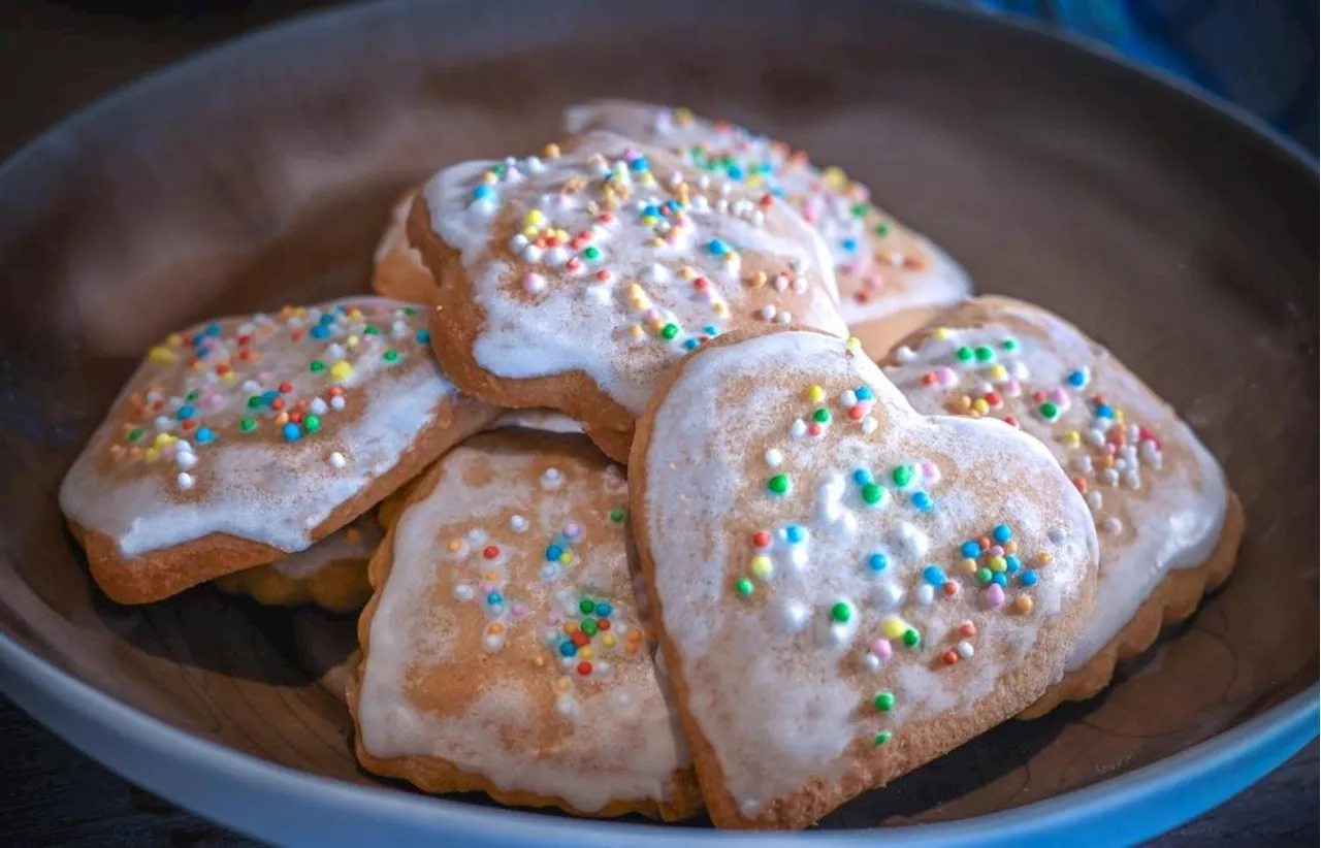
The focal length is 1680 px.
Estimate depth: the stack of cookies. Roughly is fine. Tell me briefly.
Somewhere near 219 mm.
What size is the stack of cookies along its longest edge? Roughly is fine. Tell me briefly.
Looks like 161 mm.
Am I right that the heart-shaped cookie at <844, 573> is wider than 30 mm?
yep
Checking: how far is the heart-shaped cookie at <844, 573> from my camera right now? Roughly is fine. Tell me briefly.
Close to 212 mm.
